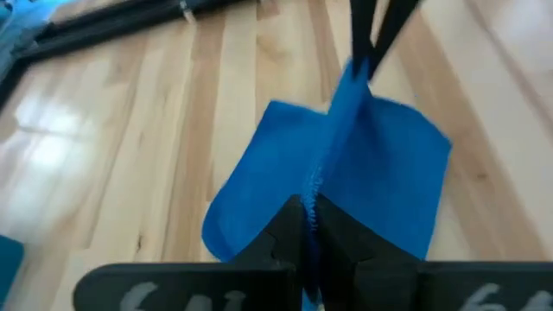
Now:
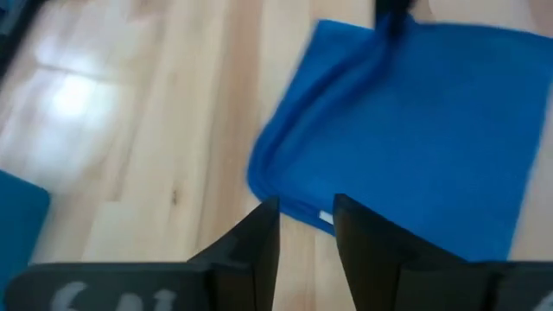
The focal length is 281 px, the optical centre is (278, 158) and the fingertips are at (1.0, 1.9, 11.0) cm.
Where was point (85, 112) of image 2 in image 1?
[61, 169]
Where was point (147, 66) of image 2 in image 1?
[119, 128]
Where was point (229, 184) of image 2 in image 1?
[186, 235]
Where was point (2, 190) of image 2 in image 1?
out of view
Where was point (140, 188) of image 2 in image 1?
[109, 237]
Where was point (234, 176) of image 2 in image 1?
[189, 230]
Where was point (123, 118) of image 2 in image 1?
[96, 175]
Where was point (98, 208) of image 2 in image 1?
[70, 255]
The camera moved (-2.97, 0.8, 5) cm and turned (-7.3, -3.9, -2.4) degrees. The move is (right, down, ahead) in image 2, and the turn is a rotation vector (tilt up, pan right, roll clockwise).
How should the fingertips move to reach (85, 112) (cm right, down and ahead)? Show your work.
Same point in image 1: (61, 169)
Lens distortion: small, but the parallax is too slight for a reliable depth
Estimated depth ≈ 27.2 cm
Right of the camera ≈ -18.9 cm
Down from the camera ≈ -4.5 cm
Offset = (right, down, depth) − fingertips = (-18.9, -4.5, 27.2) − (1.0, 1.9, 11.0) = (-19.9, -6.4, 16.2) cm
Between the fingers? no
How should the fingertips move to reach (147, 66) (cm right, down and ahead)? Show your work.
Same point in image 1: (119, 128)
Lens distortion: small
Corrected for the turn = (119, 128) rotated by (7.3, 3.9, 2.4) degrees = (142, 87)
Disparity in y = 87 − 66 = 21 px
Pixels from centre = 87 − 158 = -71 px
Depth = (focal length × move down − pixels from centre × move ahead) ÷ disparity = (281 × 0.8 − (-71) × 5) ÷ 21 = (224.8 − (-355)) ÷ 21 = 579.8 ÷ 21 = 27.6 cm
Right of the camera ≈ -13.1 cm
Down from the camera ≈ -9.1 cm
Offset = (right, down, depth) − fingertips = (-13.1, -9.1, 27.6) − (1.0, 1.9, 11.0) = (-14.1, -11.0, 16.6) cm
Between the fingers? no
